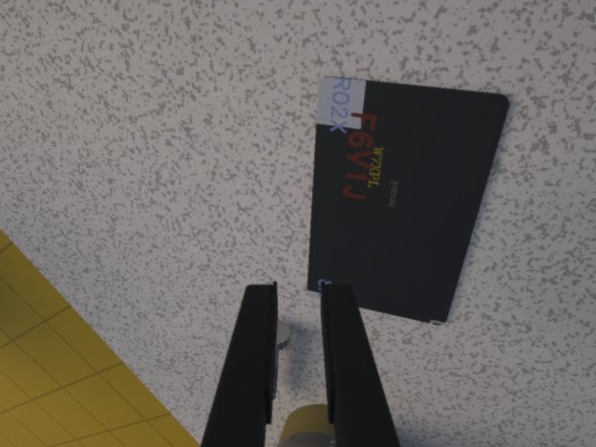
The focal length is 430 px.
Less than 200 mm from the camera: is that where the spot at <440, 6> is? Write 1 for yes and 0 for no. 1
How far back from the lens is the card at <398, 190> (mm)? 138 mm
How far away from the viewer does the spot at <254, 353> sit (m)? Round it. 0.09 m
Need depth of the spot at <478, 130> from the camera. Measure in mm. 121 mm
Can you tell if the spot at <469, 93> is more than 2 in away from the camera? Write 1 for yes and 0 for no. 1
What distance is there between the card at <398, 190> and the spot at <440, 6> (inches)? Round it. 2 in
